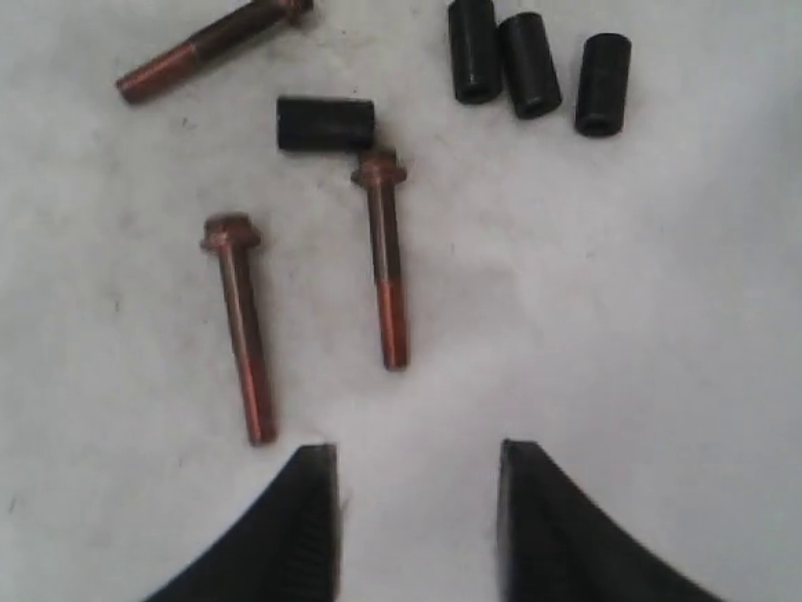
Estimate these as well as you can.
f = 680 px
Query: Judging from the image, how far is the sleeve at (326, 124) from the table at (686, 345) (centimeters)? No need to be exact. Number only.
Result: 15
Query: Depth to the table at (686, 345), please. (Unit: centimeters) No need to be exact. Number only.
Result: 26
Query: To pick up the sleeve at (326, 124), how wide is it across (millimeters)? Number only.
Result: 18
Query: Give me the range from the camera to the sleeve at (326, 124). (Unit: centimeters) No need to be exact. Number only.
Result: 23
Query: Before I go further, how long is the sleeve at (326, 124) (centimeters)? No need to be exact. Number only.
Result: 3
